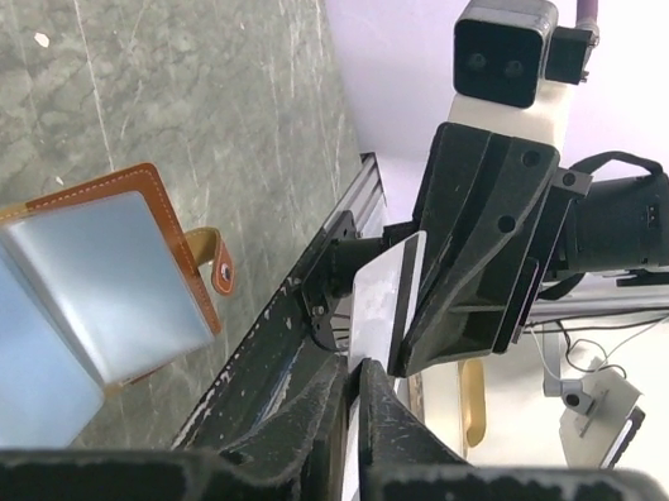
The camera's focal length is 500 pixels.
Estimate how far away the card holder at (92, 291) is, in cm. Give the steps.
Actual size ≈ 10.0 cm
Opposite edges: (36, 201), (101, 404)
Apparent size = sqrt((101 - 36)^2 + (404 - 201)^2) = 213 px
Distance from the camera = focal length * actual size / apparent size = 500 * 10.0 / 213 = 23.5 cm
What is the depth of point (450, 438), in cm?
103.3
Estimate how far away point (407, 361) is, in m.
0.181
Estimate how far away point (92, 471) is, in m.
0.034
